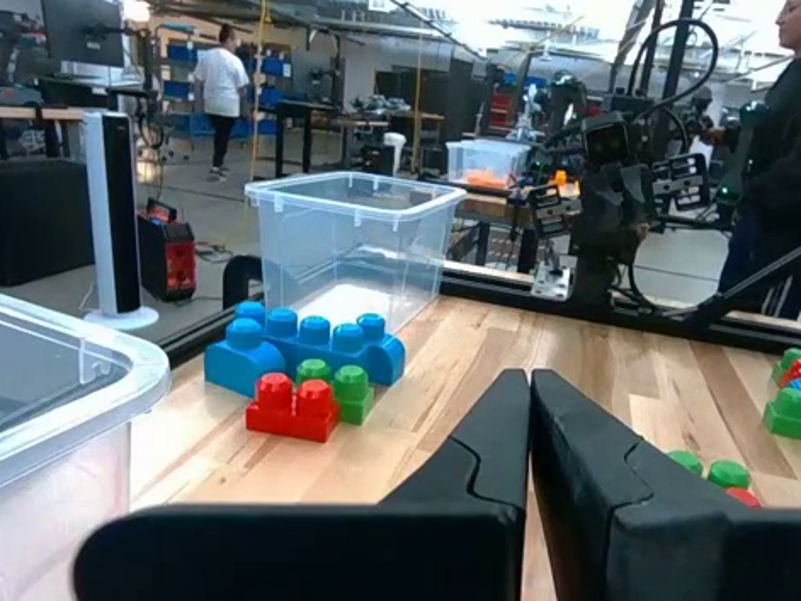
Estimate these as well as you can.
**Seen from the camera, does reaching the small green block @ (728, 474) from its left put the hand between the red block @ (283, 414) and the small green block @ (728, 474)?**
yes

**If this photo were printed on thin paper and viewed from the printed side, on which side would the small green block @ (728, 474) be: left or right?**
right

